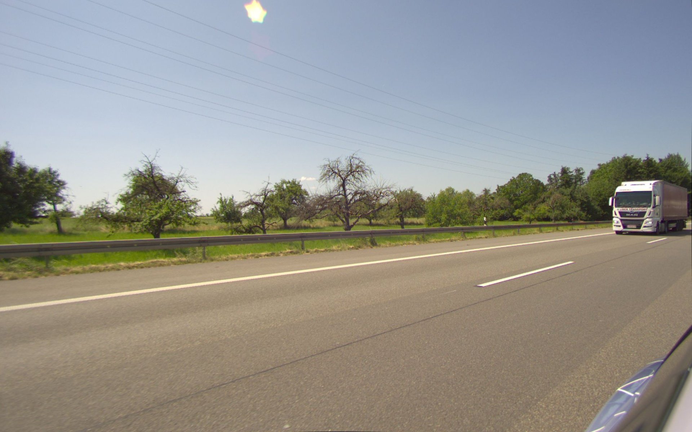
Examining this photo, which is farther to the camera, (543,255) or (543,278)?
(543,255)

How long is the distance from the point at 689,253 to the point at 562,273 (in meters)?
8.36

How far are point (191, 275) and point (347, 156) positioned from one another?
30.4 metres

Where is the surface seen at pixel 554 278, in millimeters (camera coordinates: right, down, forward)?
(4735, 1435, 7963)

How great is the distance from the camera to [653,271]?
9004 mm

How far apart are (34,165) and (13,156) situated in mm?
1829

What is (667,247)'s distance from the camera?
1542 cm

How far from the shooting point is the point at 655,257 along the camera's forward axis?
1194 cm

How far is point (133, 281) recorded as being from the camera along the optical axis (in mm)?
7861

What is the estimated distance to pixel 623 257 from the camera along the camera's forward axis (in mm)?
11829

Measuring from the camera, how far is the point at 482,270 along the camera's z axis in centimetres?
919

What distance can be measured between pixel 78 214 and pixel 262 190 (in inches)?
544

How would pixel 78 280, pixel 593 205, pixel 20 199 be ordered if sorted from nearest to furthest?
pixel 78 280 < pixel 20 199 < pixel 593 205

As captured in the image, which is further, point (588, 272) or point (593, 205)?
point (593, 205)

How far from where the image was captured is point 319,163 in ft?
124

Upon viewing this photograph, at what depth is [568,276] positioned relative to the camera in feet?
27.1

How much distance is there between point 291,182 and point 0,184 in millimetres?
39629

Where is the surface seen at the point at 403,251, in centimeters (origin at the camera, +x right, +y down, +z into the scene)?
(241, 148, 1379)

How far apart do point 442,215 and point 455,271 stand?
4119cm

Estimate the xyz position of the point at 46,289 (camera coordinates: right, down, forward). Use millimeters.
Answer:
(-5812, 1475, 7045)

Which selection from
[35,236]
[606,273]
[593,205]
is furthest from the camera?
[593,205]

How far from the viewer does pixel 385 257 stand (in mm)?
12093

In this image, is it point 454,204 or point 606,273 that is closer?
point 606,273
